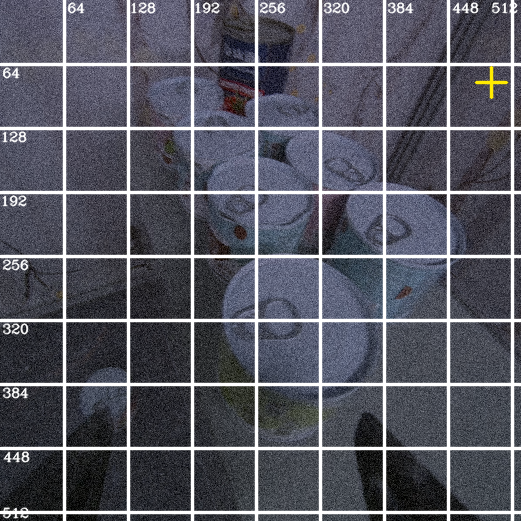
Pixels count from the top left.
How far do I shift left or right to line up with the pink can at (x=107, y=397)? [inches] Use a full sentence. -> The side-to-side move that centers the gripper on the pink can at (x=107, y=397) is 7.3in left.
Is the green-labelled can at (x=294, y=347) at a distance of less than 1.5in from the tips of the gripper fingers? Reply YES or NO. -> NO.
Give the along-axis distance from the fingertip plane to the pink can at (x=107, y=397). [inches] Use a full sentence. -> The fingertips would come level with the pink can at (x=107, y=397) after a forward move of 9.6in.
